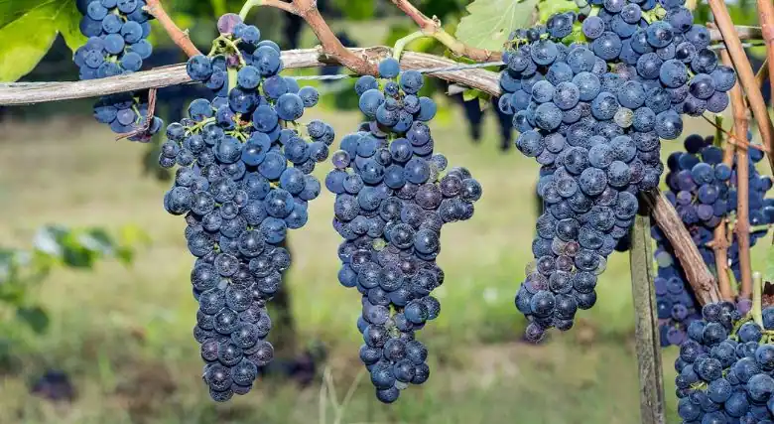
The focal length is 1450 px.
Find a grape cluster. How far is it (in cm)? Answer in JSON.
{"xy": [242, 200], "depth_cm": 83.1}
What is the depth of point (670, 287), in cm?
102.8
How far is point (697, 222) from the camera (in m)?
1.009
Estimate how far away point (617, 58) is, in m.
0.818
